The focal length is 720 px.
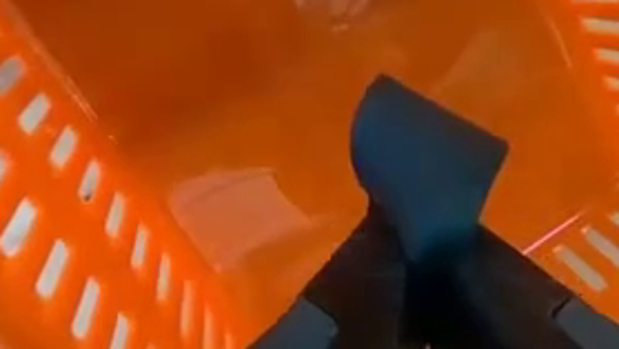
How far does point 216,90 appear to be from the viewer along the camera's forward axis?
130mm

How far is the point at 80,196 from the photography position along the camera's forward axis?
113 mm

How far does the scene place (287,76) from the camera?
13.3cm

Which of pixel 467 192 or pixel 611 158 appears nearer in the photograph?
pixel 467 192

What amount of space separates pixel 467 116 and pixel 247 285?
55mm

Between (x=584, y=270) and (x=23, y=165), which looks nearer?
(x=23, y=165)

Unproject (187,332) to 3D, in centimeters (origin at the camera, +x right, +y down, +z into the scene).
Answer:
(-2.0, 2.6, 12.4)

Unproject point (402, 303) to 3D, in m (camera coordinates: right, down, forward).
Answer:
(0.010, 0.013, 0.076)

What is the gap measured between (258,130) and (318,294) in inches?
2.48

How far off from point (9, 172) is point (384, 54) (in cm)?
7.0

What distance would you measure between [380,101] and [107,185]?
0.169ft

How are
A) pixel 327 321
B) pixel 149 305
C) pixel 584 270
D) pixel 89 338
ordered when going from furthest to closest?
pixel 584 270 → pixel 149 305 → pixel 89 338 → pixel 327 321

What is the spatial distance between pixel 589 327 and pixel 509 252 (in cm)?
2.1

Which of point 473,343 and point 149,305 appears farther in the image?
point 149,305

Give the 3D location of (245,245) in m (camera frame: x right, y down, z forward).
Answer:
(-0.012, 0.013, 0.142)

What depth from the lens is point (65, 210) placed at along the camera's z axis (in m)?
0.106

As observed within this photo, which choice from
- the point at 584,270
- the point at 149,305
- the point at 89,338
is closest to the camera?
the point at 89,338

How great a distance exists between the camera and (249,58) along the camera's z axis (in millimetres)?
130

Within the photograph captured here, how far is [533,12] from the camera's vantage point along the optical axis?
13.8 cm

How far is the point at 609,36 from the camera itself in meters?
0.130

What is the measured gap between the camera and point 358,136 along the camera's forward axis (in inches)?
3.91

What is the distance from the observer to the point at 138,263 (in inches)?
4.72

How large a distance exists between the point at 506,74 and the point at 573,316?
81 mm
